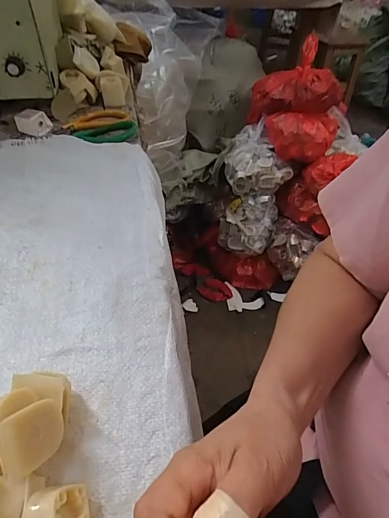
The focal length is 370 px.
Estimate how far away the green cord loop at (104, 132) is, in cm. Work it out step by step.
Edges: (73, 136), (136, 123)
True span ≈ 10.0 cm
Span in pixels = √((136 − 73)² + (136 − 123)²) = 64 px
Distance = focal length × true span / span in pixels = 370 × 10.0 / 64 = 57.8 cm
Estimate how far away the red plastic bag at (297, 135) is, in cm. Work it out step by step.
Edges: (265, 126), (338, 126)
True span ≈ 22.8 cm
Span in pixels = 338 − 265 = 73 px
Distance = focal length × true span / span in pixels = 370 × 22.8 / 73 = 115.6 cm
